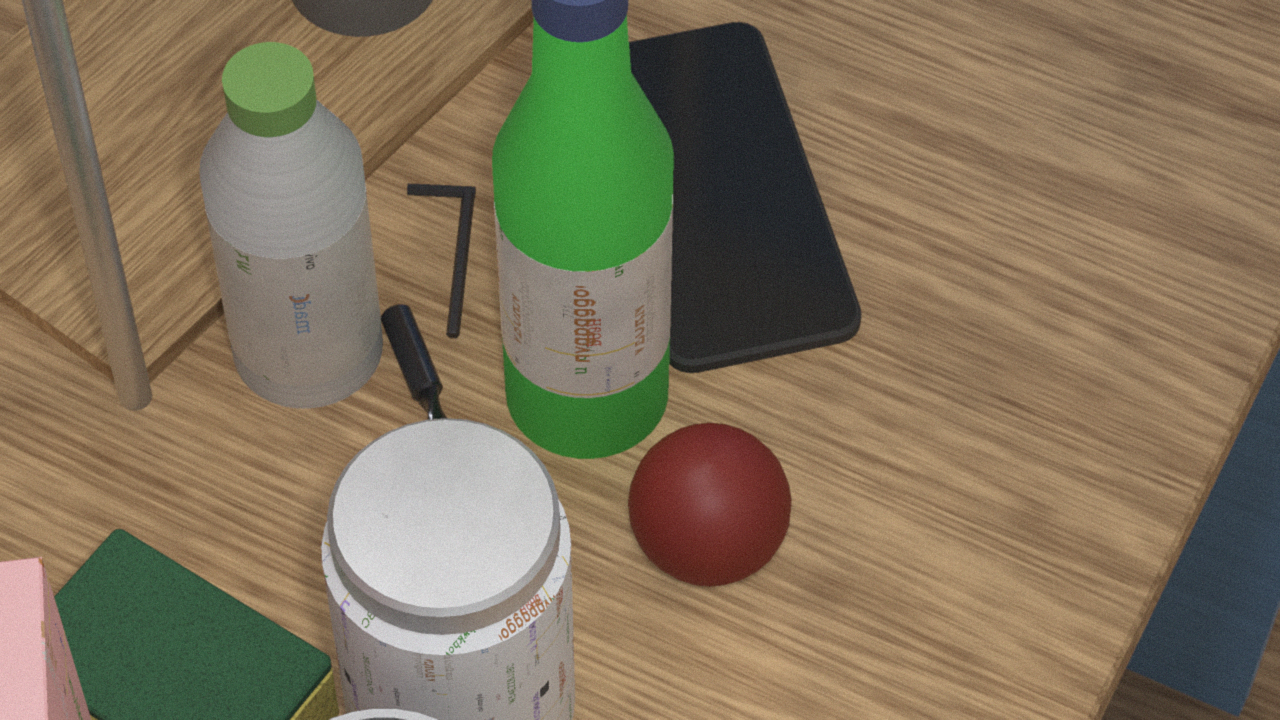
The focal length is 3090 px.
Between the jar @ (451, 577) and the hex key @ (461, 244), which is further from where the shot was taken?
I think the hex key.
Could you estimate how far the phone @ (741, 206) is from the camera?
Depth: 1.172 m.
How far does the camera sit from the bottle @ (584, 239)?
Approximately 1.008 m.
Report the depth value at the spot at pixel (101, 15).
The depth is 1.223 m.
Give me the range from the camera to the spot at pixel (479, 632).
Maybe 0.950 m.
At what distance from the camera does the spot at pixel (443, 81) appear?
1.204 m or so.
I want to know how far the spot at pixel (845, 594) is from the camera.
Its depth is about 1.086 m.
